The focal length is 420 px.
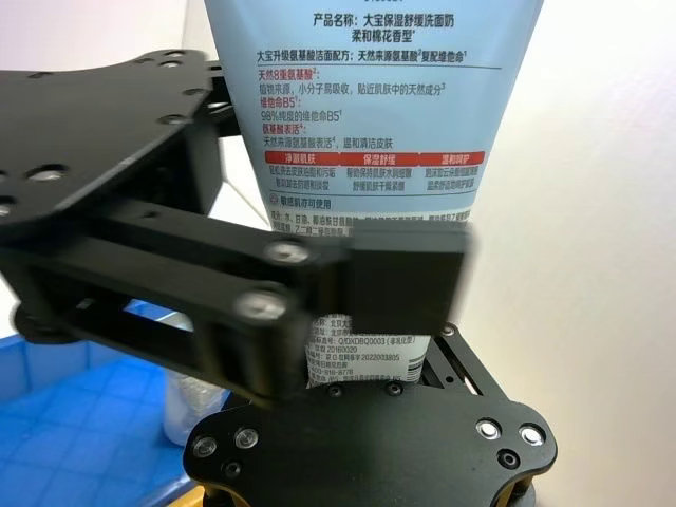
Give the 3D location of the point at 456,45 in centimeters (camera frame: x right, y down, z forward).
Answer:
(2.3, -4.0, 7.9)

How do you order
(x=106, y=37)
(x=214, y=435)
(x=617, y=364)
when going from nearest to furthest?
(x=214, y=435) < (x=617, y=364) < (x=106, y=37)

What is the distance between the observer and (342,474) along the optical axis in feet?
0.340

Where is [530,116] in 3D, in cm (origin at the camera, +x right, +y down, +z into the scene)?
(16.8, -11.9, 36.3)

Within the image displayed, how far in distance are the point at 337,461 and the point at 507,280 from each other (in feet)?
1.142

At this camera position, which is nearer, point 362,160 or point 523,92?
point 362,160

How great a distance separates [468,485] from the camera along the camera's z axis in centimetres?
9.8

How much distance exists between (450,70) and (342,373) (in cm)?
8.6

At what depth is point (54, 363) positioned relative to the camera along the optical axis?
13.60 inches

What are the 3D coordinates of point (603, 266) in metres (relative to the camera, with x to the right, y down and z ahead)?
(0.221, 0.012, 0.345)

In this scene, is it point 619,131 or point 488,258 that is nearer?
point 619,131

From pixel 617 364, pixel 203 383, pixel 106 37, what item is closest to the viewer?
pixel 203 383

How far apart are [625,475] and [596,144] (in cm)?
29.0

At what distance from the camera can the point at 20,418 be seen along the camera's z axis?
0.330 metres

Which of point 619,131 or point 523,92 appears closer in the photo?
point 619,131

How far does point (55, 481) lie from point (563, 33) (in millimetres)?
525

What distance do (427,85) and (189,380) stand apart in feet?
0.870

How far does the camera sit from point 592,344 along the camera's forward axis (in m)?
0.363

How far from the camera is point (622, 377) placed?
0.349 meters

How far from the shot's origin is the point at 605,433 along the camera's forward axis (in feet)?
1.207

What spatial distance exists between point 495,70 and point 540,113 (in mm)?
320

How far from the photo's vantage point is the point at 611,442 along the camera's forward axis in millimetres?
366

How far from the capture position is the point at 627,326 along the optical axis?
1.114ft
